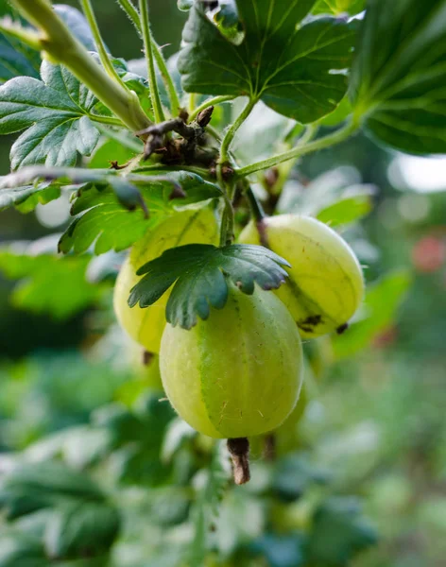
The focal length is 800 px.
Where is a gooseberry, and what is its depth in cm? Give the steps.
Pixel: (235, 367)
Endpoints: (182, 418), (288, 314)
Size in the image = √((288 − 182)² + (418 − 314)²) = 148 px
Real size ≈ 2.1 cm
Depth = focal length × real size / size in the image = 800 × 2.1 / 148 = 11.4 cm
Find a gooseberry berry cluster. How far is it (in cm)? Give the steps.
Pixel: (248, 329)
Endpoints: (177, 410), (326, 225)
Size in the image = √((326 − 177)² + (410 − 225)²) = 238 px
Real size ≈ 3.4 cm
Depth = focal length × real size / size in the image = 800 × 3.4 / 238 = 11.4 cm
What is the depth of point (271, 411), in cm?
11.4
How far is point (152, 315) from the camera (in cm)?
12.7
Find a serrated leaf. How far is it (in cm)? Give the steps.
Pixel: (124, 221)
Endpoints: (60, 242), (211, 183)
Size in the image = √((211 − 60)² + (242 − 183)²) = 162 px
Real size ≈ 2.5 cm
Depth = focal length × real size / size in the image = 800 × 2.5 / 162 = 12.3 cm
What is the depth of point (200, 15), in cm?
11.1
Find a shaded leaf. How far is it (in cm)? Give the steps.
Pixel: (204, 278)
Endpoints: (130, 295), (285, 261)
Size in the image = √((285 − 130)² + (295 − 261)²) = 159 px
Real size ≈ 2.2 cm
Depth = focal length × real size / size in the image = 800 × 2.2 / 159 = 11.1 cm
